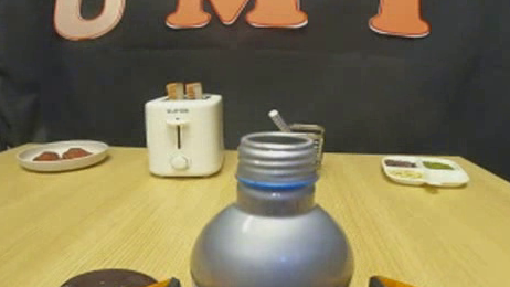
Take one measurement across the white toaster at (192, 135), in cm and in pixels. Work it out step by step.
Real size ≈ 15.4 cm
Edges: (146, 138), (222, 134)
Size in the image = √((222 - 146)² + (138 - 134)²) = 76 px
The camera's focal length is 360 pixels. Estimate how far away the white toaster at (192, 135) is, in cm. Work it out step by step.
Depth = focal length · real size / size in the image = 360 · 15.4 / 76 = 72.9 cm
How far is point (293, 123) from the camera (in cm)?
93.6
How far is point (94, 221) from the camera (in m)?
0.449
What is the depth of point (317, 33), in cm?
87.5
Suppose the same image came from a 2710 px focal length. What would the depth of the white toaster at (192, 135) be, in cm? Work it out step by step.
Depth = focal length · real size / size in the image = 2710 · 15.4 / 76 = 549.1 cm
